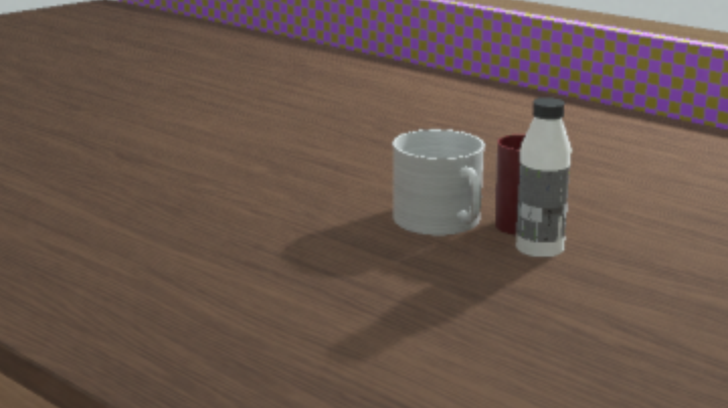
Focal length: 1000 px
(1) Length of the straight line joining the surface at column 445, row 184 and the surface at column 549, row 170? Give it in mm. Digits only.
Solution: 112
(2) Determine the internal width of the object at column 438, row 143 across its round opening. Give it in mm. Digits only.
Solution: 90
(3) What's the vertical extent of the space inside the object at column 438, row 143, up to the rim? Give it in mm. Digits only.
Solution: 77
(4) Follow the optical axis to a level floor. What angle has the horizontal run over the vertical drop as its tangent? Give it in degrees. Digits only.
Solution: 68
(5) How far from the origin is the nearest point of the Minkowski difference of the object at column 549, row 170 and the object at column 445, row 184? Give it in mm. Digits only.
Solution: 36
